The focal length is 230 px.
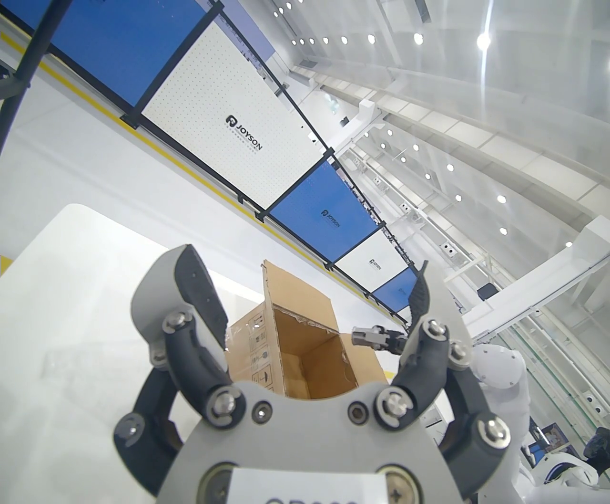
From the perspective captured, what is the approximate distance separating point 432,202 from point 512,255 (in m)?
2.687

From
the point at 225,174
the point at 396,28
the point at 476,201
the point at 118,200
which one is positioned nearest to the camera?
the point at 118,200

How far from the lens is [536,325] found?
556.7 centimetres

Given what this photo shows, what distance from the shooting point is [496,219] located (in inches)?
239.83

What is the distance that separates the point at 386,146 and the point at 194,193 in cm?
751.7

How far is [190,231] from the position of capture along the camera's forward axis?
168.8cm

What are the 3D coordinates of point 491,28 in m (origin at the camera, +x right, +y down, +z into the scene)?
(3.295, -4.087, 3.650)

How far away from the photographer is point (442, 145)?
624.4 cm

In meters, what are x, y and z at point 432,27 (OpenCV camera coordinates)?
(2.573, -4.756, 4.432)

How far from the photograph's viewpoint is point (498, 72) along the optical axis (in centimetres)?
410.2

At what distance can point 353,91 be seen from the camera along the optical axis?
7.308 meters

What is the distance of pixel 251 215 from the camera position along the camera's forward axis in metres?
2.727

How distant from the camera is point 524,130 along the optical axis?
442.0cm

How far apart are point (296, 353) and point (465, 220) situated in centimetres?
798.0

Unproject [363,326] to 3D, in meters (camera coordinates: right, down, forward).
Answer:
(0.798, 1.105, 3.394)

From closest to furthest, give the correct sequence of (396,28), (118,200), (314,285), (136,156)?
1. (118,200)
2. (136,156)
3. (314,285)
4. (396,28)

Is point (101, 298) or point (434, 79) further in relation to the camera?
point (434, 79)

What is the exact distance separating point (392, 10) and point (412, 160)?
3.970 m

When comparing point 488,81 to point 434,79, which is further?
point 434,79

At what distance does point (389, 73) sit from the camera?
244.73 inches

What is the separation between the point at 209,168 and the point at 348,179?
5.237ft

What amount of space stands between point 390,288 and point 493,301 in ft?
8.335

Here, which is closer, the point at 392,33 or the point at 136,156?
the point at 136,156
